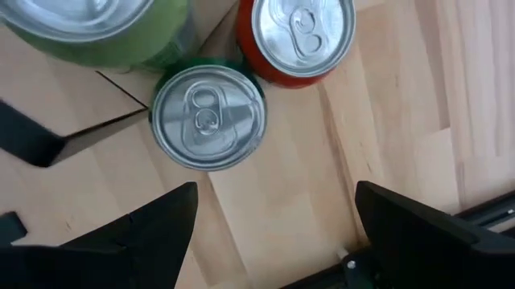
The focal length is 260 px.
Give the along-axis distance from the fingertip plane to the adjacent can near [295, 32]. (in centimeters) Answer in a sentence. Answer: Depth-wise, along the approach, the adjacent can near [295, 32] lies in front of the fingers by 4.2cm.
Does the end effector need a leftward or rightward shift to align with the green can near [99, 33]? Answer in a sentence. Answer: The green can near [99, 33] is positioned to the gripper's left.
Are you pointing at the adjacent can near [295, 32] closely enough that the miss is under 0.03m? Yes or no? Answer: No.
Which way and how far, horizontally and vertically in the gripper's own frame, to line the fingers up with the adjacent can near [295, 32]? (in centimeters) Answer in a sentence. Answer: The alignment correction needed for the adjacent can near [295, 32] in the gripper's own frame is 0.9cm right and 6.3cm up.
